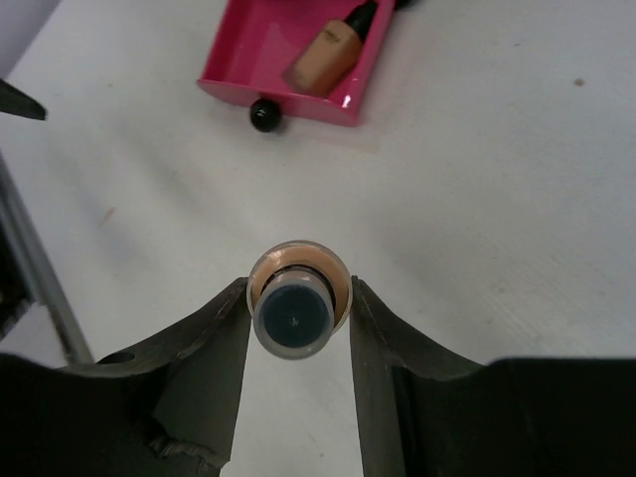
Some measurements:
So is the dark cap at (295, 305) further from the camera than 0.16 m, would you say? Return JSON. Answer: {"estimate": false}
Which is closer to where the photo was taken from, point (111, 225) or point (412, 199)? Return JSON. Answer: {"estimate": "point (412, 199)"}
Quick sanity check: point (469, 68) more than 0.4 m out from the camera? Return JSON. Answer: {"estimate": false}
